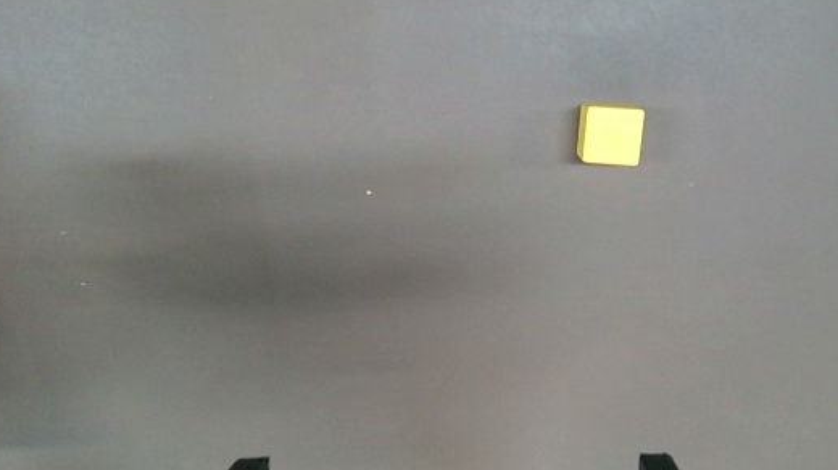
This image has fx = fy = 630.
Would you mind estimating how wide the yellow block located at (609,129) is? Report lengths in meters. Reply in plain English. The yellow block located at (609,129) measures 0.056 m across.
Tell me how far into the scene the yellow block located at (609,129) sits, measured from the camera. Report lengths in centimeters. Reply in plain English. The distance between the lens and the yellow block located at (609,129) is 54.8 cm.
